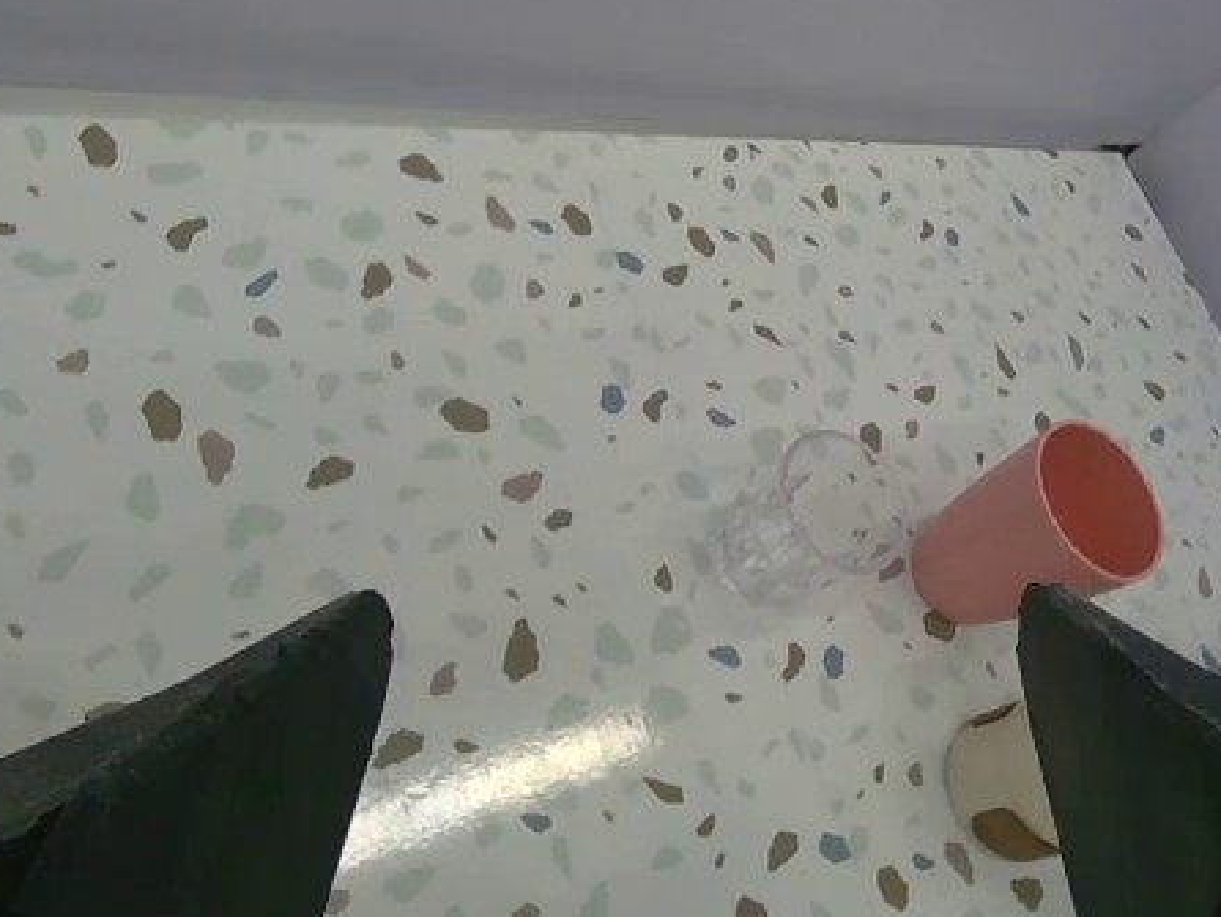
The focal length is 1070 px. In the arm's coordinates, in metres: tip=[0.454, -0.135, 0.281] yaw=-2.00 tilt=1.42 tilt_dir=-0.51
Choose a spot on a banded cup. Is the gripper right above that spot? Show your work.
Banded cup: at (1000, 778)
Where the gripper would land: (328, 883)
Error right in the image: about 0.262 m
Error up in the image: about 0.059 m
Image right, in the arm's axes = (cos(yaw), sin(yaw)) = (cos(-2.00), sin(-2.00)) = (-0.416, -0.909)
Image up, in the arm's axes = (-sin(yaw), cos(yaw)) = (0.909, -0.416)
Move = error right * image right + error up * image up = 0.262 * (-0.416, -0.909) + 0.059 * (0.909, -0.416) = (-0.055, -0.263) m
New position = tip + move = (0.454, -0.135) + (-0.055, -0.263) = (0.399, -0.398) m
Length of the move = sqrt((-0.055)^2 + (-0.263)^2) = 0.269 m
Lined up (within 0.02 m)? 0.269 >= 0.02, so no
